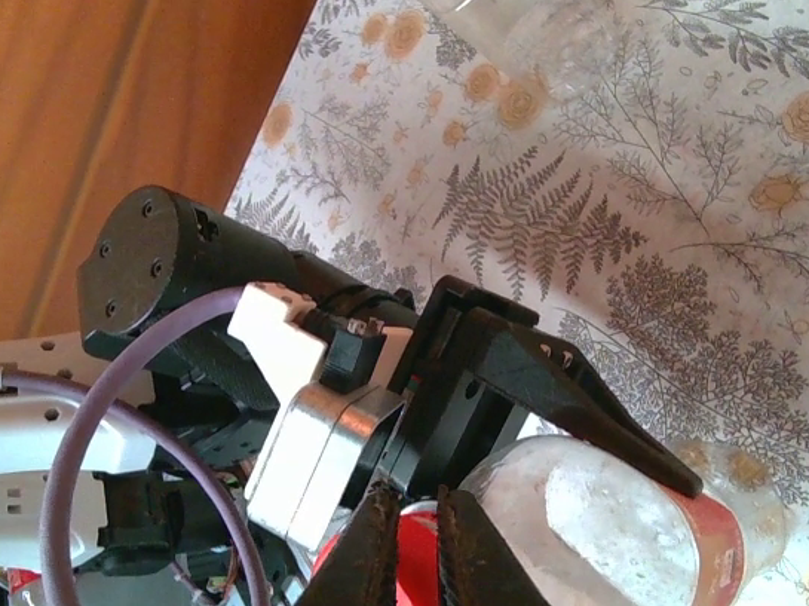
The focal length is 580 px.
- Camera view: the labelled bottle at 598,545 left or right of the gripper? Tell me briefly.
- Confirmed: right.
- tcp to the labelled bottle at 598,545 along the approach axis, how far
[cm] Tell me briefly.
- Close to 3.9 cm.
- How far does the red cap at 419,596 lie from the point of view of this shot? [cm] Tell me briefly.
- 9.2 cm or so.
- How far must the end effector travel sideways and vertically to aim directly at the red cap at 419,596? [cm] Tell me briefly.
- Just 0.0 cm to the left and 0.8 cm down.
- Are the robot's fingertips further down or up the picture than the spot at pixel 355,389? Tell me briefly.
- The robot's fingertips are further down in the picture.
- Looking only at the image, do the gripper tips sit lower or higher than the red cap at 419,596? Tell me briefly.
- The gripper tips are higher in the image.
